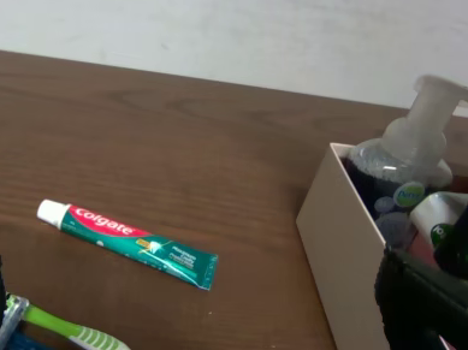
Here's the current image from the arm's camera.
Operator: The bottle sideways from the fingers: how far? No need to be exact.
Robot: right by 16 centimeters
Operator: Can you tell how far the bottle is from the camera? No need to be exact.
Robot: approx. 28 centimeters
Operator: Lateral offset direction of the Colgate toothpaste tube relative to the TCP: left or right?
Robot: left
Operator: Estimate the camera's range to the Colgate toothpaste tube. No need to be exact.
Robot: approx. 30 centimeters
